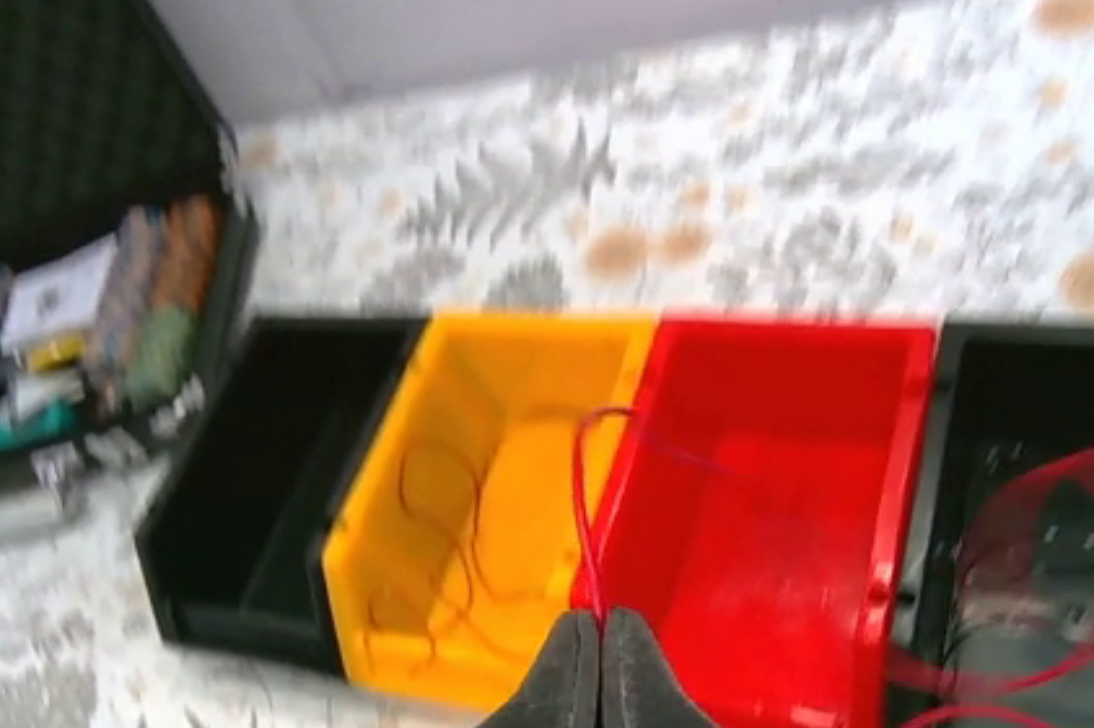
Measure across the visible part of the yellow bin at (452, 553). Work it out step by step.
True span: about 18.2 cm
Edges: (409, 692), (528, 316)
Span in the image = sqrt((528 - 409)^2 + (692 - 316)^2) = 394 px
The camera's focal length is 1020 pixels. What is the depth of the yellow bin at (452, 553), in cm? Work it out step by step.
Distance = focal length * true span / span in the image = 1020 * 18.2 / 394 = 47.1 cm
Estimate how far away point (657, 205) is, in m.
0.607
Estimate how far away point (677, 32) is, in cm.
68.5
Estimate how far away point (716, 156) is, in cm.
61.1
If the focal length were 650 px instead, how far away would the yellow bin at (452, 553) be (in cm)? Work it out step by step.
Distance = focal length * true span / span in the image = 650 * 18.2 / 394 = 30.0 cm
